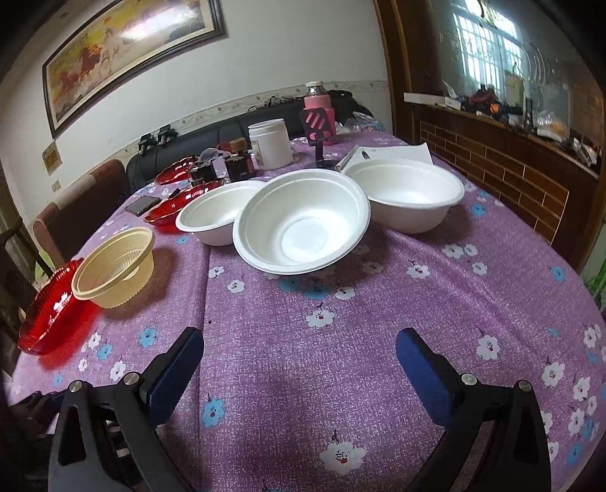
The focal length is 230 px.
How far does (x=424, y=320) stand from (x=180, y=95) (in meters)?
1.97

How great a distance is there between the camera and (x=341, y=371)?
0.15 metres

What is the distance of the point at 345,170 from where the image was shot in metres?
0.27

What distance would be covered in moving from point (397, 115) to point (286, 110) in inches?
31.15

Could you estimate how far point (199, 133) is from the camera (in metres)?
1.34

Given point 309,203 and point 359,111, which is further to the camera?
point 359,111

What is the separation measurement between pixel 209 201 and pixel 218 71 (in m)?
1.64

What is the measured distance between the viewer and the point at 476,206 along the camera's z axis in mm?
253

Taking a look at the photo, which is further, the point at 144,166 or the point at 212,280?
the point at 144,166

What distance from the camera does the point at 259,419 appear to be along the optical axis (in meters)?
0.13

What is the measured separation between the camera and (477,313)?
0.499 ft

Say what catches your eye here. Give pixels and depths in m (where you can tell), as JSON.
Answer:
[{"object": "phone", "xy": [142, 204], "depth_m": 0.511}, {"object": "red plate", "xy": [49, 309]}, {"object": "white jar", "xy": [271, 142], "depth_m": 0.449}, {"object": "brick-faced counter", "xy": [511, 167]}, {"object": "cream plastic bowl", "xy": [114, 267], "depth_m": 0.282}, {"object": "pink bottle", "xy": [317, 101], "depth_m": 0.495}]

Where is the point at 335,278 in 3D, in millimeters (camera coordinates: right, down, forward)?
(34, 16, 214)

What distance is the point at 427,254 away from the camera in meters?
0.20

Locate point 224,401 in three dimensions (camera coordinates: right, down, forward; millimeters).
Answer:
(-53, 100, 137)

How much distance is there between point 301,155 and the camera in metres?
0.54

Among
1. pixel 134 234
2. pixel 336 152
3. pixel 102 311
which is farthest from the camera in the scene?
pixel 336 152

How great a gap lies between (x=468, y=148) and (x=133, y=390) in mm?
1179
